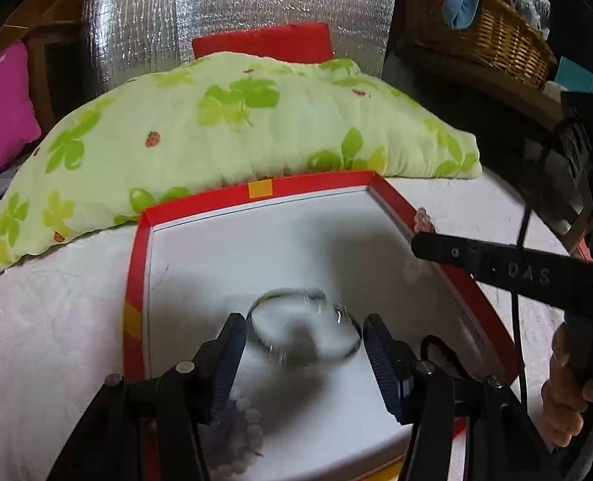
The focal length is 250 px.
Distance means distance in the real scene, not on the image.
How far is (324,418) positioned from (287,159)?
0.793 ft

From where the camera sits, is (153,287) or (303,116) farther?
(303,116)

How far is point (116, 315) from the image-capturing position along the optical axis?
171 mm

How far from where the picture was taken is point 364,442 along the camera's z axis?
11.6cm

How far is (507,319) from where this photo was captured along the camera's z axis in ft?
0.60

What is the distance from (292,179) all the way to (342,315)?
0.15 m

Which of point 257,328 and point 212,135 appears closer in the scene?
point 257,328

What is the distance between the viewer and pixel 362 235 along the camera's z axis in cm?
24.4

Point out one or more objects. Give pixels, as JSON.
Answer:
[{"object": "purple-white bead bracelet", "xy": [241, 433]}, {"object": "blurred silver bangle", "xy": [303, 330]}]

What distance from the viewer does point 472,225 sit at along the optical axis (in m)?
0.29

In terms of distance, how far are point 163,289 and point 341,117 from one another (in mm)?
263

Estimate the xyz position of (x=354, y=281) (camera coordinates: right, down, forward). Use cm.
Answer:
(4.8, 3.4, 20.5)

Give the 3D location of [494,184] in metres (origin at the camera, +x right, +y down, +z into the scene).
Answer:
(0.425, -0.128, 0.412)

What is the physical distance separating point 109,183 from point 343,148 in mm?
267

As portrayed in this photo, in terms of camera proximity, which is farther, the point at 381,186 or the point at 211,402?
the point at 381,186

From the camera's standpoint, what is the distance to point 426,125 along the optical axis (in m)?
0.32

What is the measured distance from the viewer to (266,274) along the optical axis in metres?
0.21

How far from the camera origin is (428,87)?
0.78 m
